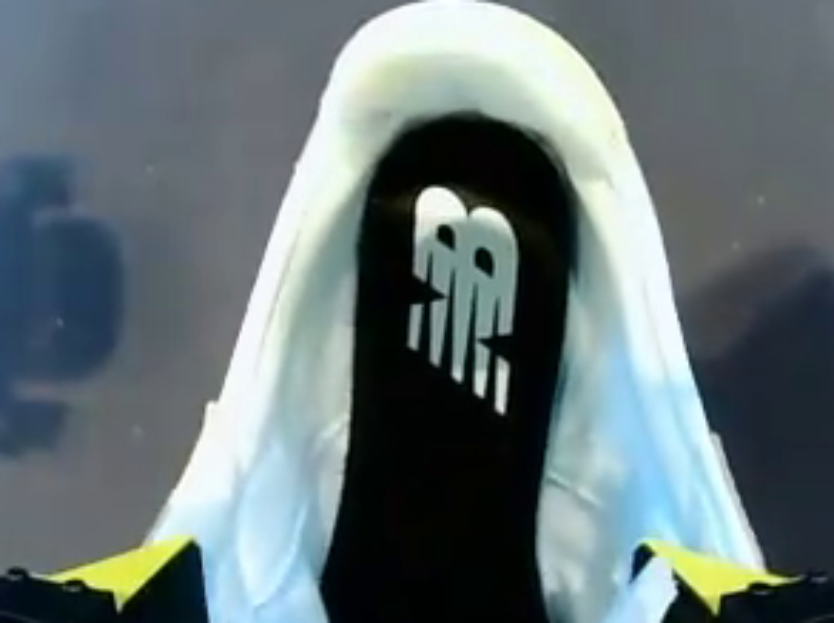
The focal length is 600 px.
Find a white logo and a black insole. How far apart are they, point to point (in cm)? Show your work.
White logo: at (459, 294), depth ≈ 16.1 cm
Black insole: at (431, 510), depth ≈ 15.9 cm
Offset across the image ≈ 6.0 cm
Depth offset = 16.1 - 15.9 = 0.2 cm
Distance = sqrt(offset across the image^2 + depth offset^2) = sqrt(6.0^2 + 0.2^2) = 6.0 cm
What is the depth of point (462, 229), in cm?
15.9
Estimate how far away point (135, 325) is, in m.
0.220
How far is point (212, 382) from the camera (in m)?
0.215
